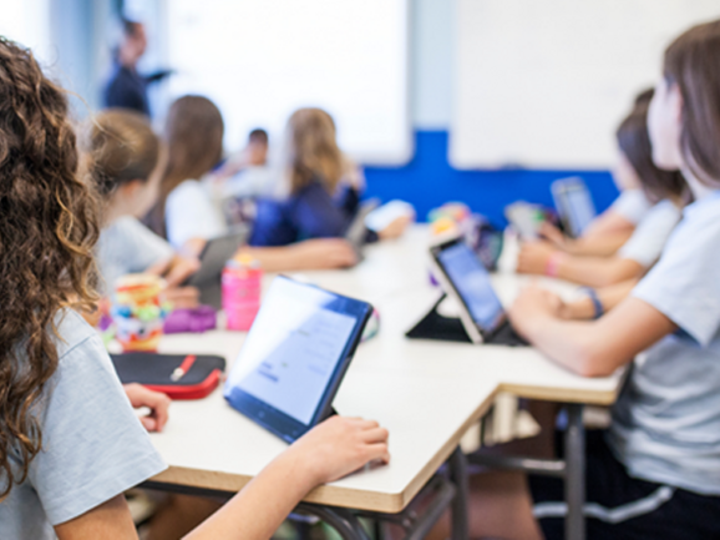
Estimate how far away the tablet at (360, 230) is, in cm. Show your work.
Endpoints: (376, 198), (358, 261)
Physical size ≈ 24.0 cm
Size in pixels = sqrt((376 - 358)^2 + (261 - 198)^2) = 66 px
Focal length ≈ 700 px
Depth = focal length * physical size / size in pixels = 700 * 24.0 / 66 = 254.5 cm
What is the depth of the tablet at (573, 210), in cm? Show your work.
Endpoints: (560, 178), (579, 236)
Physical size ≈ 27.9 cm
Size in pixels = sqrt((579 - 560)^2 + (236 - 178)^2) = 61 px
Depth = focal length * physical size / size in pixels = 700 * 27.9 / 61 = 320.2 cm
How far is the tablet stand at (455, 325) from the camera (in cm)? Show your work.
Endpoints: (405, 333), (528, 342)
Physical size ≈ 27.0 cm
Size in pixels = sqrt((528 - 405)^2 + (342 - 333)^2) = 123 px
Depth = focal length * physical size / size in pixels = 700 * 27.0 / 123 = 153.7 cm
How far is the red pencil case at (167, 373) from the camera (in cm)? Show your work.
Endpoints: (112, 362), (225, 367)
Physical size ≈ 19.2 cm
Size in pixels = sqrt((225 - 112)^2 + (367 - 362)^2) = 113 px
Depth = focal length * physical size / size in pixels = 700 * 19.2 / 113 = 118.9 cm
